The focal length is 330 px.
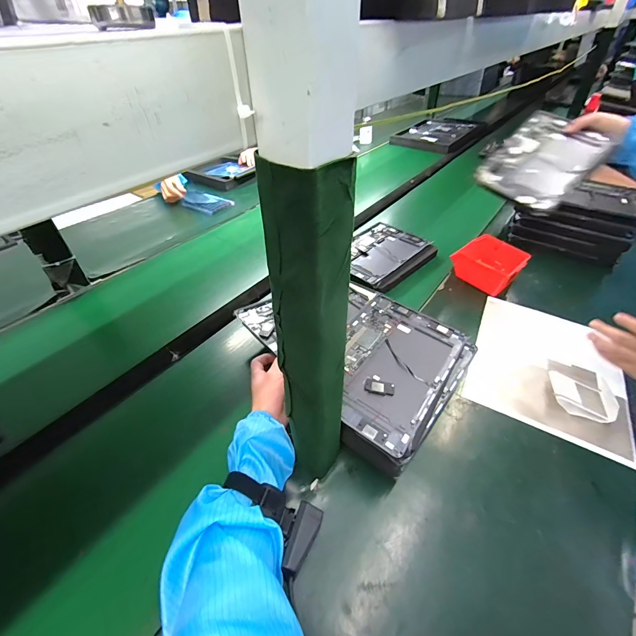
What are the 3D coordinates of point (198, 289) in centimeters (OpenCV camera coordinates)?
(-32.3, -7.8, 89.3)

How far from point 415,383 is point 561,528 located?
0.259 metres

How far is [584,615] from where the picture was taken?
1.203ft

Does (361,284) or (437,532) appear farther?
(361,284)

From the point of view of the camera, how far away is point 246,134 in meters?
0.175

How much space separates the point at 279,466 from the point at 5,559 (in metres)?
0.454

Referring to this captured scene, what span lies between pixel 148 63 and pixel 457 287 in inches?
28.71

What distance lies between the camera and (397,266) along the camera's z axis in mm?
782

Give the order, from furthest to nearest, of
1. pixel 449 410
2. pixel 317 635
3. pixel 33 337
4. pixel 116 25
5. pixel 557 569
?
1. pixel 33 337
2. pixel 449 410
3. pixel 557 569
4. pixel 317 635
5. pixel 116 25

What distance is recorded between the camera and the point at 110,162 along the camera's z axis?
13.2 centimetres

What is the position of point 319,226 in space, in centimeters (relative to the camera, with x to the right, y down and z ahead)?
(0.1, -5.4, 19.4)

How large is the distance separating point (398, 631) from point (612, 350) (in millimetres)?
538

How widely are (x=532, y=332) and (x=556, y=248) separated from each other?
35.4 centimetres

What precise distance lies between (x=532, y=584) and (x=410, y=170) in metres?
1.635

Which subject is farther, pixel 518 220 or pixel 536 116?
pixel 518 220

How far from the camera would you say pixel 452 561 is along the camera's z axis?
39.1cm

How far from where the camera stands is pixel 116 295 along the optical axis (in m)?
0.787

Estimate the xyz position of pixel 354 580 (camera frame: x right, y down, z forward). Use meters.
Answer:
(0.042, 0.301, 0.378)

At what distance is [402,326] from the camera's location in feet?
1.796

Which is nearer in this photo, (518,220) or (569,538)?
(569,538)

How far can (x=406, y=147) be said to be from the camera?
62.93 inches

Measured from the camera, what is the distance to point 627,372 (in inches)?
22.35

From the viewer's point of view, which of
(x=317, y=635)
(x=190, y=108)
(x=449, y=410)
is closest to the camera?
(x=190, y=108)
